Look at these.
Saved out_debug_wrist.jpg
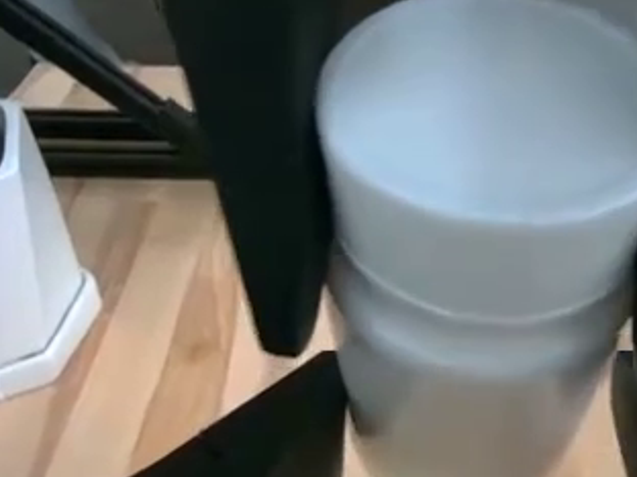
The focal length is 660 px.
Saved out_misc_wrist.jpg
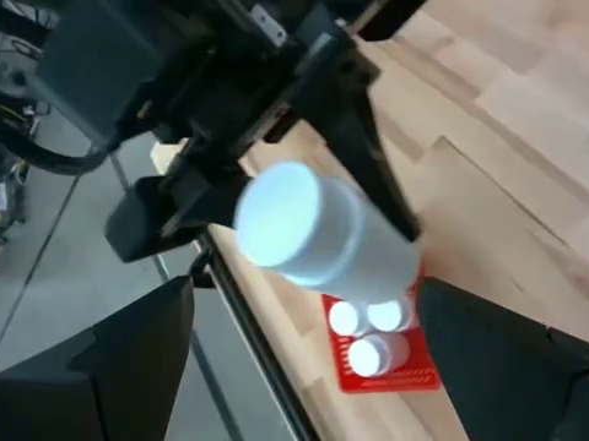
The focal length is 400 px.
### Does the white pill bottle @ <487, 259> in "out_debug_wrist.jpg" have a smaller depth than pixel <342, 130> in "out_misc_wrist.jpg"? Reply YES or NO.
YES

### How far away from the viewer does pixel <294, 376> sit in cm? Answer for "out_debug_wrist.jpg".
Approximately 9.5 centimetres

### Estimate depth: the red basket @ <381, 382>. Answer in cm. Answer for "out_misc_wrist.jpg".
Approximately 41.8 centimetres

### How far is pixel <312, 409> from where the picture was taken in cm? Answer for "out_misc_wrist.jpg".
Approximately 51.6 centimetres

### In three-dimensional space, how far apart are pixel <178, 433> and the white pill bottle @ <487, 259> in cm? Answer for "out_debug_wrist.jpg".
Approximately 37.8 centimetres

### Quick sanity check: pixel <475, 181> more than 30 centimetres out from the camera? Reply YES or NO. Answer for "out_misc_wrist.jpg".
YES

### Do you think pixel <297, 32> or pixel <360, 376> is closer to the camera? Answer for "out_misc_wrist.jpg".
Pixel <297, 32>

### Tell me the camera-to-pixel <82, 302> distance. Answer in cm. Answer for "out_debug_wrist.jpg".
Approximately 46.4 centimetres

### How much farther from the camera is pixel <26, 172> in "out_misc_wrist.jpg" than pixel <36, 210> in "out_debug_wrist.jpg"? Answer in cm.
347.4 centimetres

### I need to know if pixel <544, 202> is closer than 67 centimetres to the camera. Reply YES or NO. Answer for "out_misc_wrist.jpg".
YES

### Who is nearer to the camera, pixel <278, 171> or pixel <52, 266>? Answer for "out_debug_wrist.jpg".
Pixel <278, 171>

